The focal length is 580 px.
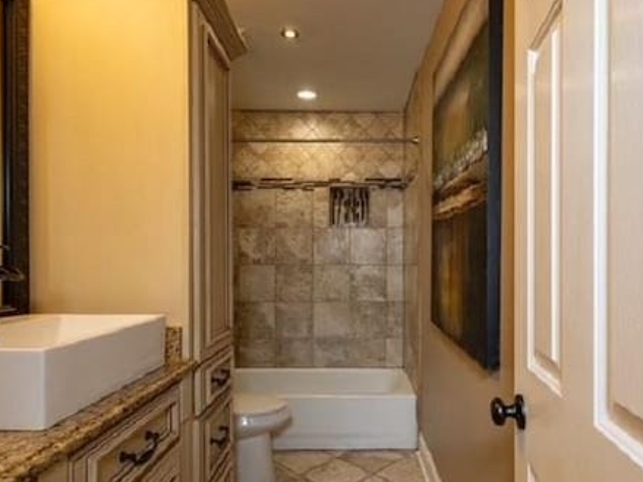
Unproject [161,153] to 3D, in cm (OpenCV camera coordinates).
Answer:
(-48, -26, 180)

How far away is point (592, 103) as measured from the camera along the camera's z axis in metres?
0.68

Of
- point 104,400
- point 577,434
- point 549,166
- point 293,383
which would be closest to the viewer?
point 577,434

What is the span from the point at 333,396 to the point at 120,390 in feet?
7.28

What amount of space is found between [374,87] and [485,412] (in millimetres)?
2447

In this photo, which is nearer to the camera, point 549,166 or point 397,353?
point 549,166

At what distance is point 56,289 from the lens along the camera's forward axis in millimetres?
1822

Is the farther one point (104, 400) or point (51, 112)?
point (51, 112)

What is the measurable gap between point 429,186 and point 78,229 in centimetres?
167

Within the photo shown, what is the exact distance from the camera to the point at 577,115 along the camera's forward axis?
28.8 inches

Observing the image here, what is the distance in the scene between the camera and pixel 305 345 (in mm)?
4178

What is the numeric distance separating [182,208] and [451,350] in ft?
3.95

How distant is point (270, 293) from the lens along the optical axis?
4.20 meters

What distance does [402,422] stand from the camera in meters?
3.37

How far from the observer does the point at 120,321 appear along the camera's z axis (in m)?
1.60

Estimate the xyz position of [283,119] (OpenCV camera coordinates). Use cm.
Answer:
(-27, -87, 425)

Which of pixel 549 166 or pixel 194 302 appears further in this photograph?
pixel 194 302

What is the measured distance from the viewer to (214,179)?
210cm

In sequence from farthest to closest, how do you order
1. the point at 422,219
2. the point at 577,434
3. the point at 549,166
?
the point at 422,219, the point at 549,166, the point at 577,434

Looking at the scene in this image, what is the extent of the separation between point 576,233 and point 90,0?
1.66 metres

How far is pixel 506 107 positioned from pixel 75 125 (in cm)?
126

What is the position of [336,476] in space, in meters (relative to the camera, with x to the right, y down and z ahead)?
(0.08, 1.24, 2.99)

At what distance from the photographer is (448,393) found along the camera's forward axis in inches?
92.5
